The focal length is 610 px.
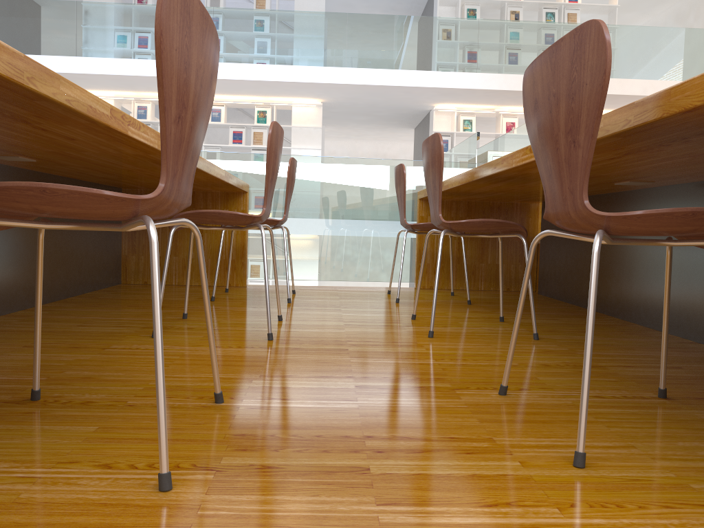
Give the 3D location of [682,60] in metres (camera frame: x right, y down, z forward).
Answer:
(4.64, -2.86, 8.57)

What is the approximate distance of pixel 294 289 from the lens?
329cm

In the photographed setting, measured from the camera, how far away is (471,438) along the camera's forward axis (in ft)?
3.46

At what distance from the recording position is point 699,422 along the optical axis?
1.18 m

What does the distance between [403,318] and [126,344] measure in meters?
1.11

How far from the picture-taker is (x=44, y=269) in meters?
2.59

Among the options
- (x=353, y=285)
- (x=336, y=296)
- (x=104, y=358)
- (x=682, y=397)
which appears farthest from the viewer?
(x=353, y=285)

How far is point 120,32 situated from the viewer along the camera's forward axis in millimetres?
8226

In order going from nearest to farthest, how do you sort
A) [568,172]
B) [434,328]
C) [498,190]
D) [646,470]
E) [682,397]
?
[646,470], [568,172], [682,397], [434,328], [498,190]

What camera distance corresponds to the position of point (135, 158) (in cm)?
190

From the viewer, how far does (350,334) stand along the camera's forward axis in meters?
2.07

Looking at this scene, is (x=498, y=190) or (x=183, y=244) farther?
(x=183, y=244)

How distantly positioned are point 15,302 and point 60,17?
7.27 meters

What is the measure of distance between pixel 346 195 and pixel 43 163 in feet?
6.34

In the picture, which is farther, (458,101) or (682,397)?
(458,101)

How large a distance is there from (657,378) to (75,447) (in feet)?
4.41

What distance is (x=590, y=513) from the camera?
779 millimetres

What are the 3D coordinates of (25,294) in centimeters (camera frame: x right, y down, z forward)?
(-130, 12, 242)

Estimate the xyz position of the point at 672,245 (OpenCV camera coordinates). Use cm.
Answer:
(59, -3, 112)

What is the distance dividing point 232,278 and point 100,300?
92 centimetres

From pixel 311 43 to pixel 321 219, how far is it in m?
5.35

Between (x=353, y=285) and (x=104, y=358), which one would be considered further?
(x=353, y=285)

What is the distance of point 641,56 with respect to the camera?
336 inches
